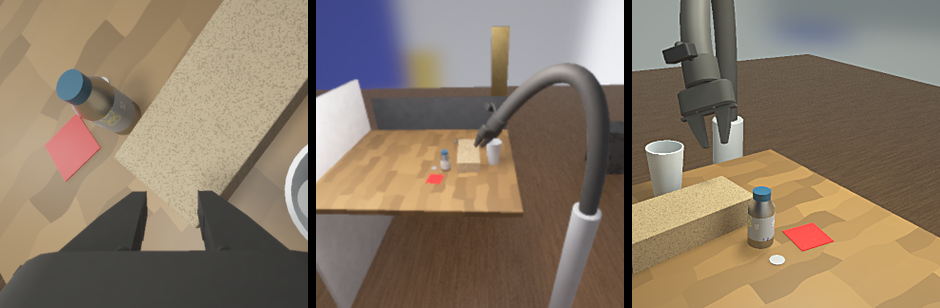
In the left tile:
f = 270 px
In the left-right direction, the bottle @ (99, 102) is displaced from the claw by 6.9 centimeters to the left.
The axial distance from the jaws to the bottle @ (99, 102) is 11.4 centimeters.
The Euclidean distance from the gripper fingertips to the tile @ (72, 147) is 23.3 centimeters.
